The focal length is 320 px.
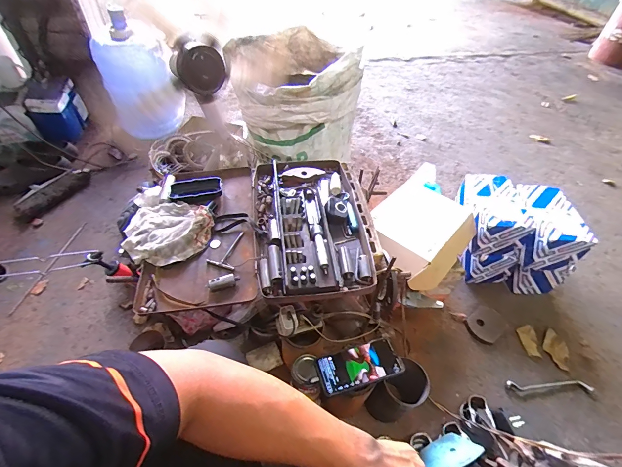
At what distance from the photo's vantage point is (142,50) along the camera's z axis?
111.7cm

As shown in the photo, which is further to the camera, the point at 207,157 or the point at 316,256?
the point at 207,157

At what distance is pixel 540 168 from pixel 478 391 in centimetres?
108.7

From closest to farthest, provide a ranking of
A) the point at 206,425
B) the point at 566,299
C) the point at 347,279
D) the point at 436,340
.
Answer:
1. the point at 206,425
2. the point at 347,279
3. the point at 436,340
4. the point at 566,299

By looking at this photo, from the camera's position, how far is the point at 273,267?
1.833 ft

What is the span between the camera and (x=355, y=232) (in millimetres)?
658

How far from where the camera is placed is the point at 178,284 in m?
0.579

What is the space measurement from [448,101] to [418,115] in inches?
9.77

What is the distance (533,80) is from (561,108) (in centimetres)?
31.1

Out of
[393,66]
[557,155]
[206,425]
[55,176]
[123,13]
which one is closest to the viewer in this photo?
[206,425]

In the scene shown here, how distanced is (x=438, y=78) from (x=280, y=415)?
6.968 feet

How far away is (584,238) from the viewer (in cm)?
83.7

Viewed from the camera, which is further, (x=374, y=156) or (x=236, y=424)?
(x=374, y=156)

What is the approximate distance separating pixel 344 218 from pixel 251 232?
0.624ft

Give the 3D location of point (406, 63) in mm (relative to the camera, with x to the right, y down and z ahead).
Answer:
(611, -1091, 2086)

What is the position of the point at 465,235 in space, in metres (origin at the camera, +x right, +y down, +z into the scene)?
(0.403, 0.005, 0.847)

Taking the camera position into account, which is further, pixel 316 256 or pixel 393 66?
pixel 393 66

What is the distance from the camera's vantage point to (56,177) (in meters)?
1.213

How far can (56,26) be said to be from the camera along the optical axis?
109.0 centimetres

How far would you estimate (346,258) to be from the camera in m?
0.606

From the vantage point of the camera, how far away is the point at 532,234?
0.861 m

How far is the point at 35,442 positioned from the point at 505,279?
1.115 metres

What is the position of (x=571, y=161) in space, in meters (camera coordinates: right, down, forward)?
(1.175, -0.325, 1.467)
